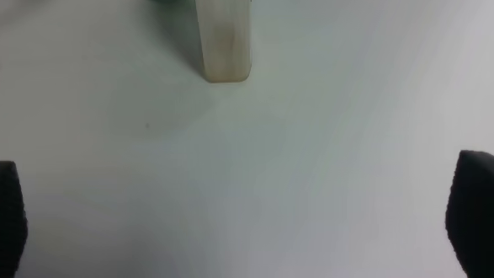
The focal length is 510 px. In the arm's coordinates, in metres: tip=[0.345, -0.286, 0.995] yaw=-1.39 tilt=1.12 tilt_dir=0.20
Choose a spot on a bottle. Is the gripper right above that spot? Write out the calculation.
Bottle: pixel (223, 0)
Spot straight below the gripper: below the picture
Error right in the picture ≈ -0.001 m
Error up in the picture ≈ 0.206 m
Picture right, in the arm's axes = (cos(yaw), sin(yaw)) = (cos(-1.39), sin(-1.39)) = (0.180, -0.984)
Picture up, in the arm's axes = (-sin(yaw), cos(yaw)) = (0.984, 0.180)
Move = error right * picture right + error up * picture up = -0.001 * (0.180, -0.984) + 0.206 * (0.984, 0.180) = (0.203, 0.038) m
New position = tip + move = (0.345, -0.286) + (0.203, 0.038) = (0.548, -0.248) m
Length of the move = sqrt(0.203^2 + 0.038^2) = 0.207 m
Lined up (within 0.02 m)? 0.207 >= 0.02, so no
